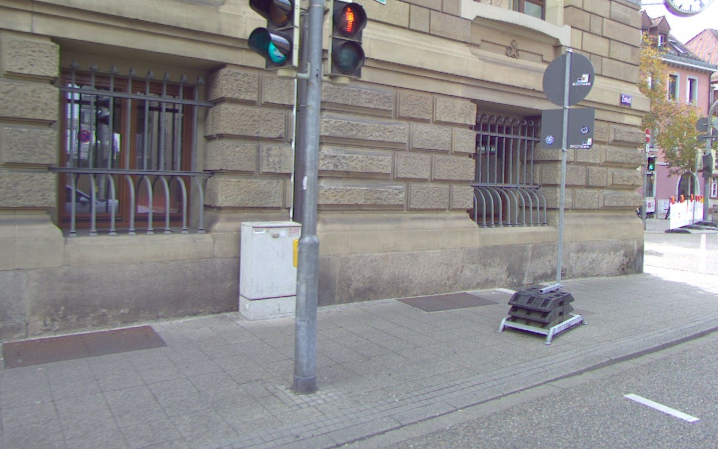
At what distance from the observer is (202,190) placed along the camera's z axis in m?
6.14

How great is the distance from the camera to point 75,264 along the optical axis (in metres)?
5.06

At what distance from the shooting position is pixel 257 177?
608 centimetres

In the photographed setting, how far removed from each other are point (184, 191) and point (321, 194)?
1667 millimetres

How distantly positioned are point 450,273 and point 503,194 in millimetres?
1703

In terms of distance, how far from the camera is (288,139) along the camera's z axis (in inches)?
249

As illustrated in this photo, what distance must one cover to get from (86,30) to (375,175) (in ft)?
11.9

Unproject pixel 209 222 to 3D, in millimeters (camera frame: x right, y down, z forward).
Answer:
(-1633, -28, 5823)

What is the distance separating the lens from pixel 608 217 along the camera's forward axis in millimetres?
9941

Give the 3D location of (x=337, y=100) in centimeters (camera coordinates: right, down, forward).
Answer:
(-26, -145, 644)

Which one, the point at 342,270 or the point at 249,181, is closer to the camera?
the point at 249,181

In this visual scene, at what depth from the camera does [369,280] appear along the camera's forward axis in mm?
6812

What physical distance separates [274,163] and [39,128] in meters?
2.43

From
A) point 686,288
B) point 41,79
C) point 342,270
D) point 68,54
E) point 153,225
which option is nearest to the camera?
point 41,79

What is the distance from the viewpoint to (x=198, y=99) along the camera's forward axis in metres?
6.06

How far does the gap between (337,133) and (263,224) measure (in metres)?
1.48

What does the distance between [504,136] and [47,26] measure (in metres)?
7.35

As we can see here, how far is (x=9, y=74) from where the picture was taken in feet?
15.5

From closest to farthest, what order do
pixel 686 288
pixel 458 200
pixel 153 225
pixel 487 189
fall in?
1. pixel 153 225
2. pixel 458 200
3. pixel 686 288
4. pixel 487 189

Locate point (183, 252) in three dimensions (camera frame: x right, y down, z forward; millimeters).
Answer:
(-1834, 272, 5579)

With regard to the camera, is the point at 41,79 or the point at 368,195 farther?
the point at 368,195

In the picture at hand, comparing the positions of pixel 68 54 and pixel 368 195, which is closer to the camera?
pixel 68 54

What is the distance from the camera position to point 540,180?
9294 millimetres
